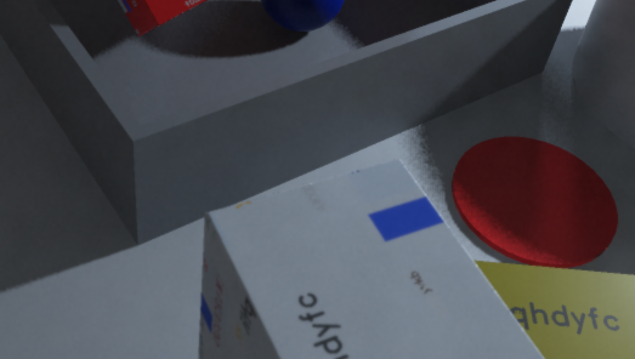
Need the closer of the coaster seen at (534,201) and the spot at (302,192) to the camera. I'd say the spot at (302,192).
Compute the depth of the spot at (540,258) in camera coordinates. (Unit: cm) Maybe 43.6 cm.
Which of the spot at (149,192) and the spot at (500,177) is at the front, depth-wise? The spot at (149,192) is the nearer one.
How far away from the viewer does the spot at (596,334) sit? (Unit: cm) Close to 38.9 cm.
